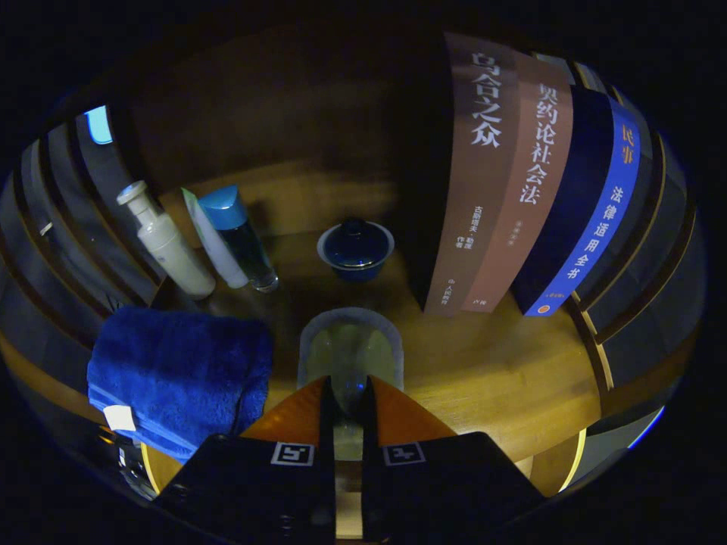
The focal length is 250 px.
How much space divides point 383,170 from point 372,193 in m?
0.04

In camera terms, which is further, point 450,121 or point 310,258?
point 310,258

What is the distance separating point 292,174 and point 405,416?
0.29 m

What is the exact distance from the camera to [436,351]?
202mm

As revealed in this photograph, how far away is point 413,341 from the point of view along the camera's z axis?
21.1cm

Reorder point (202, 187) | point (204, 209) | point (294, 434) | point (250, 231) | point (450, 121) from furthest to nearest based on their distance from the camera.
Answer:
point (202, 187) → point (250, 231) → point (204, 209) → point (450, 121) → point (294, 434)

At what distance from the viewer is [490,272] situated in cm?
17.9

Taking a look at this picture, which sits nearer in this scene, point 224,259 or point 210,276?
point 224,259

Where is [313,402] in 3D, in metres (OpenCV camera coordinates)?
(-0.023, 0.069, 0.099)

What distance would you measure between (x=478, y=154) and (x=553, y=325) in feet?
0.72

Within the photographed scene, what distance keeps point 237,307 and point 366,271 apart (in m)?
0.15

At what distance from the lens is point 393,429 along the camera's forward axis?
0.07 m

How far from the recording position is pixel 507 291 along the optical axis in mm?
240

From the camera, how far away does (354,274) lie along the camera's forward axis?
0.24 m

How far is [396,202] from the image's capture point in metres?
0.30

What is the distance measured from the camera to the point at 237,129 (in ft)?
0.68

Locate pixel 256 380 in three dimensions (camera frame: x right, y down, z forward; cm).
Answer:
(-8.7, 10.1, 17.1)
